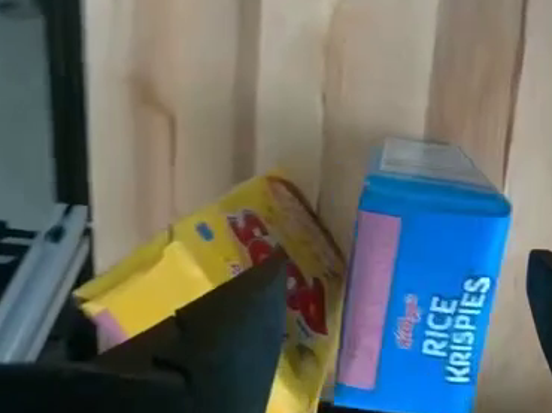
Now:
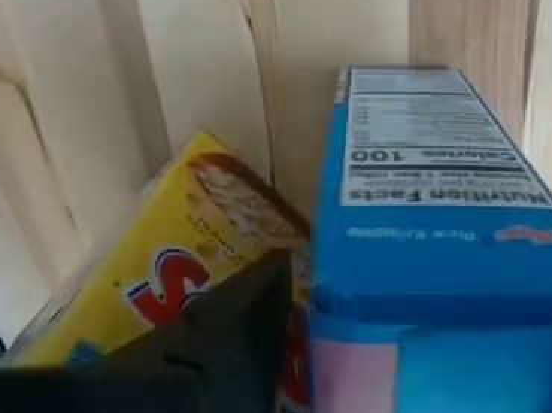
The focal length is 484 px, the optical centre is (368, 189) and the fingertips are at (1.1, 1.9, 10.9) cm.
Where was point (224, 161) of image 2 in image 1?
[289, 186]
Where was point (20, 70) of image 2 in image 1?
[174, 109]
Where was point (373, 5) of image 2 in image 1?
[405, 96]
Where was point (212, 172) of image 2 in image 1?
[280, 187]
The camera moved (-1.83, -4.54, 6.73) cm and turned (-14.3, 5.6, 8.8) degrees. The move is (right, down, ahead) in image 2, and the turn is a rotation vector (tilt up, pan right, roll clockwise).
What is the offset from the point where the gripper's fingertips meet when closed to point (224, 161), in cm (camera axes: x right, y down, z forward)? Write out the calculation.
Match in image 1: (289, 186)
Lens distortion: small
Without the rotation = (289, 186) rotated by (14.3, -5.6, -8.8) degrees = (227, 78)
Disparity in y = 78 - 161 = -83 px
Pixels from centre = 78 - 189 = -111 px
Depth = (focal length * move down - pixels from centre * move ahead) / disparity = (484 * (-4.54) - (-111) * 6.73) / (-83) = (-2197.36 - (-747.03)) / (-83) = -1450.33 / (-83) = 17.5 cm
Right of the camera = (x - centre x) * depth / focal length = (224 - 368) * 17.5 / 484 = -5.2 cm
Down from the camera = (y - centre y) * depth / focal length = (161 - 189) * 17.5 / 484 = -1.0 cm
Offset = (right, down, depth) - fingertips = (-5.2, -1.0, 17.5) - (1.1, 1.9, 10.9) = (-6.3, -2.9, 6.6) cm
Between the fingers? no
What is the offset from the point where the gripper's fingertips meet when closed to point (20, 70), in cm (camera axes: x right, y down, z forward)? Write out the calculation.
Match in image 1: (174, 109)
Lens distortion: small
Without the rotation = (174, 109) rotated by (14.3, -5.6, -8.8) degrees = (79, 9)
Disparity in y = 9 - 70 = -61 px
Pixels from centre = 9 - 189 = -180 px
Depth = (focal length * move down - pixels from centre * move ahead) / disparity = (484 * (-4.54) - (-180) * 6.73) / (-61) = (-2197.36 - (-1211.4)) / (-61) = -985.96 / (-61) = 16.2 cm
Right of the camera: about -11.8 cm
Down from the camera: about -4.0 cm
Offset = (right, down, depth) - fingertips = (-11.8, -4.0, 16.2) - (1.1, 1.9, 10.9) = (-12.9, -5.9, 5.3) cm
Between the fingers? no
